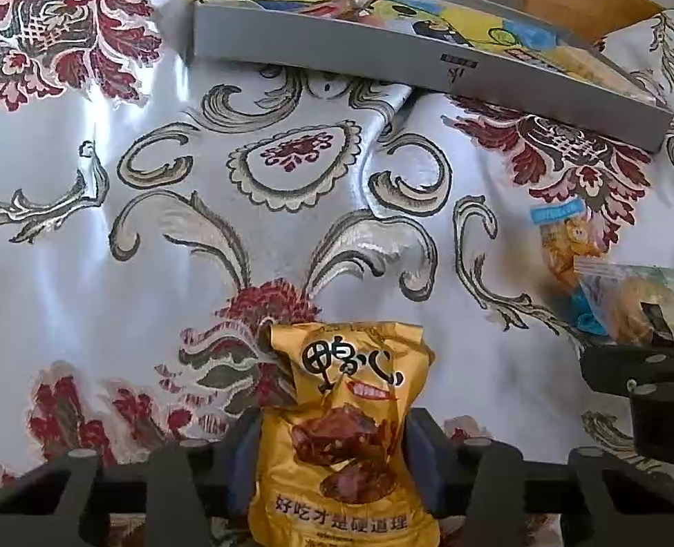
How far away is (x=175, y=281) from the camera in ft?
0.659

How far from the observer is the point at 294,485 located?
13.4 centimetres

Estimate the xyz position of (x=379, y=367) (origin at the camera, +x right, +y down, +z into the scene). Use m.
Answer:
(0.014, 0.031, 0.165)

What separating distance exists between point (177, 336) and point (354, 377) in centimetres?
7.0

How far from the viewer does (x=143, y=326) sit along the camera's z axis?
184 millimetres

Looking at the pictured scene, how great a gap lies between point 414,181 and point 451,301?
6.3 centimetres

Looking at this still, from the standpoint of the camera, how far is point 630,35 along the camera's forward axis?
16.97 inches

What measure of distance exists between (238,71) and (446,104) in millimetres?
137

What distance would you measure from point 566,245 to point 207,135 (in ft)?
0.695

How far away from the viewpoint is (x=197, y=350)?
18.1cm

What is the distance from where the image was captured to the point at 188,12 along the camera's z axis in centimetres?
29.6

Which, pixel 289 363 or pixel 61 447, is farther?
pixel 289 363

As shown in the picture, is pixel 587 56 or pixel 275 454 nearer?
pixel 275 454

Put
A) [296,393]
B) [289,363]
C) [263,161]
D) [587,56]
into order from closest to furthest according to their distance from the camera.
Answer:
1. [296,393]
2. [289,363]
3. [263,161]
4. [587,56]

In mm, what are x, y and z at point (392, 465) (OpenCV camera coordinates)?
(16, 56, 141)

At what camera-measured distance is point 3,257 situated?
17.7 centimetres

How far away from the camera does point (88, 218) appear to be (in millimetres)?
210
